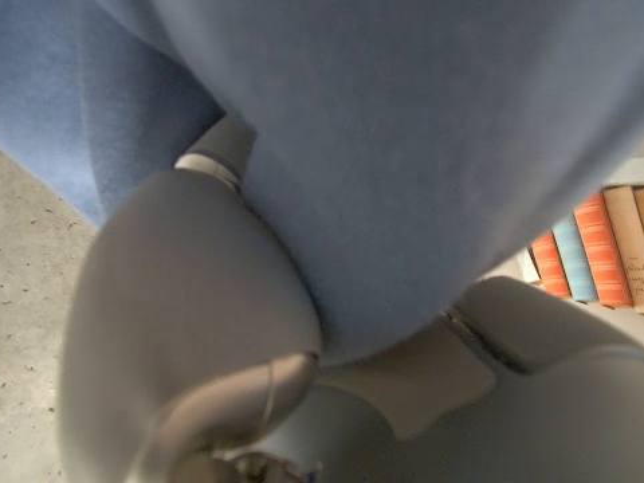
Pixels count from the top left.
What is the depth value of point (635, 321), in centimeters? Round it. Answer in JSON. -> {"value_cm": 30}
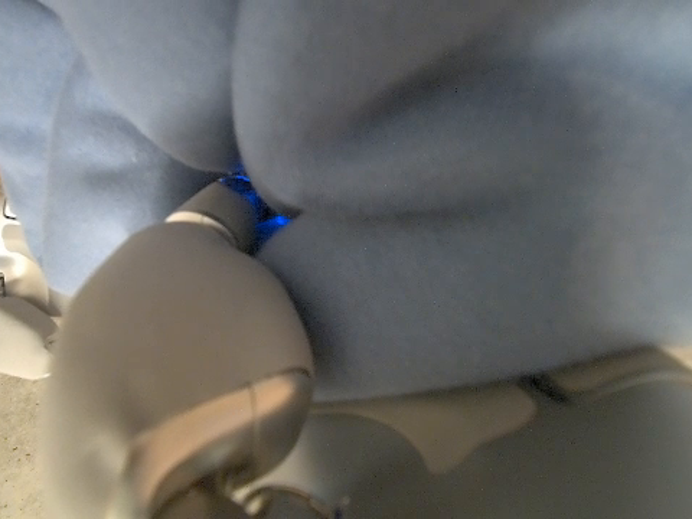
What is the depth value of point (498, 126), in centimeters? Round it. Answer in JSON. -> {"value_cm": 6}
